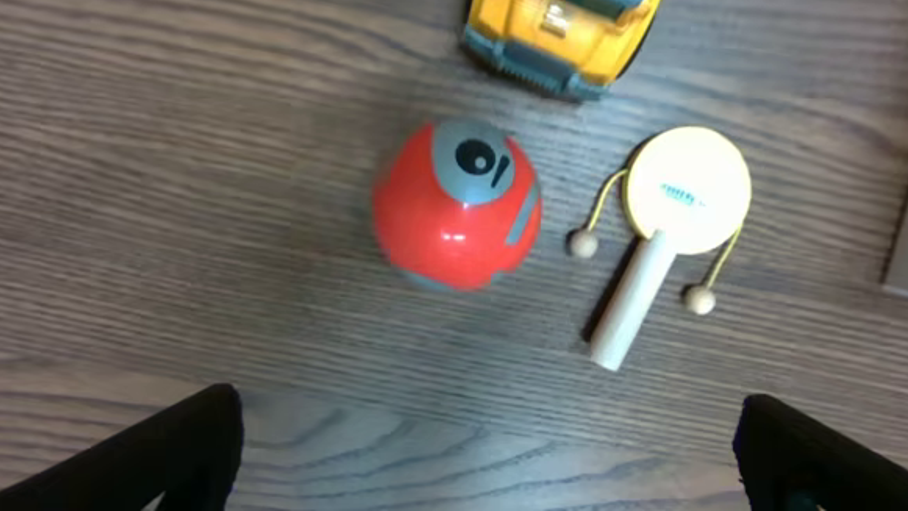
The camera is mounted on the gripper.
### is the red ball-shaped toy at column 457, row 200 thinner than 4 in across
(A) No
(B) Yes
B

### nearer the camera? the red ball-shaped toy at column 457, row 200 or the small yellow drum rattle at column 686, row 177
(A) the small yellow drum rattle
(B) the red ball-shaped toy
B

